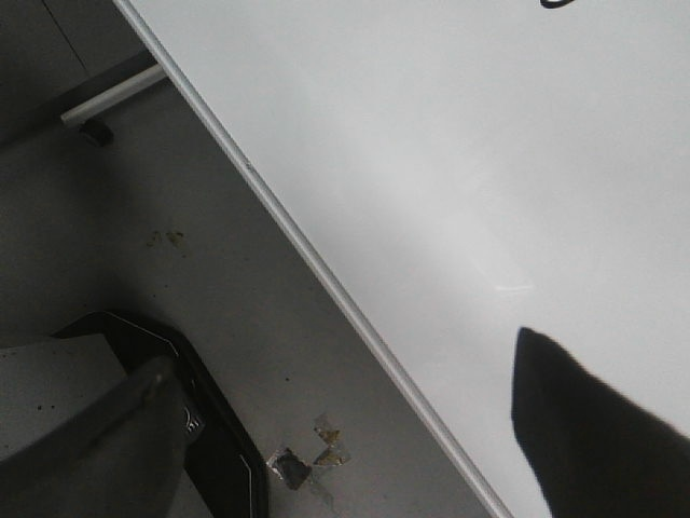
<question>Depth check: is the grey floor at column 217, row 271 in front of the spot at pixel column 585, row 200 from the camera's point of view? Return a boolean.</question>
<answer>False</answer>
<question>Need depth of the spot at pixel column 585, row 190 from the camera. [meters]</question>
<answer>Roughly 0.282 meters.</answer>
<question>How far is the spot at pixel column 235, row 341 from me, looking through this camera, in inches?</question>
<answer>Roughly 42.7 inches.</answer>
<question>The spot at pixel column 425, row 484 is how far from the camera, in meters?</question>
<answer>Roughly 1.012 meters.</answer>
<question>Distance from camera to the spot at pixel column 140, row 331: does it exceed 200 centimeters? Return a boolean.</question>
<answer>False</answer>
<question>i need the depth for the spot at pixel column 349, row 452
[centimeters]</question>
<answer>Roughly 102.3 centimeters.</answer>
